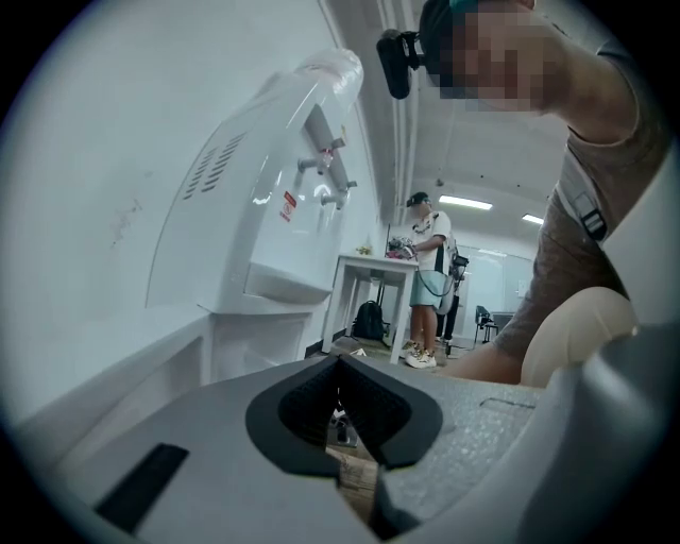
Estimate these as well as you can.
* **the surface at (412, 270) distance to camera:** 1.06 m
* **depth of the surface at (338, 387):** 0.09 m
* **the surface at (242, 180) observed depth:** 0.15 m
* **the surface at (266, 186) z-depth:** 0.16 m
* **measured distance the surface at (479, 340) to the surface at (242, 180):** 4.59 m
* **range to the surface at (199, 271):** 0.14 m
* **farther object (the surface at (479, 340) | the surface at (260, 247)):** the surface at (479, 340)
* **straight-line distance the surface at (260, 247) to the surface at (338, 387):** 0.19 m
